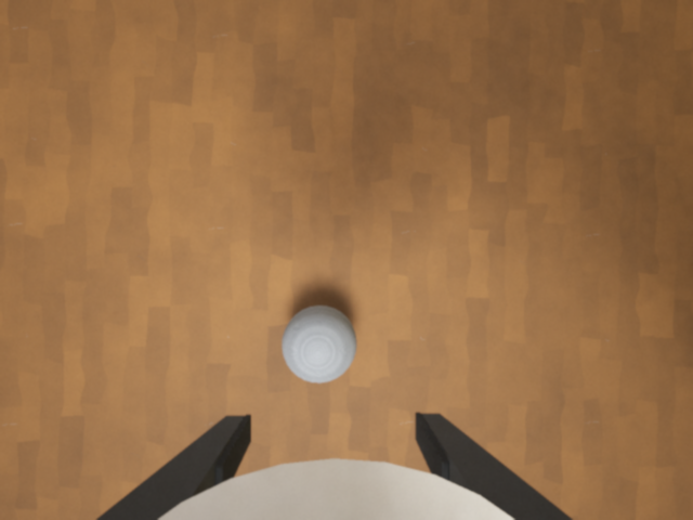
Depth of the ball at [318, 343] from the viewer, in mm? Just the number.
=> 260
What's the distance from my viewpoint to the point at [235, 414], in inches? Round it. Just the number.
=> 13
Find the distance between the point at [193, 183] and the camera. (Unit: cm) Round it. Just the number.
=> 32
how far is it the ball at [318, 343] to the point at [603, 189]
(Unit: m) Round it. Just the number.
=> 0.33
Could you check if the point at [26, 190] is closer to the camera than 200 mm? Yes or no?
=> no
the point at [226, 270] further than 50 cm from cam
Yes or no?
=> no
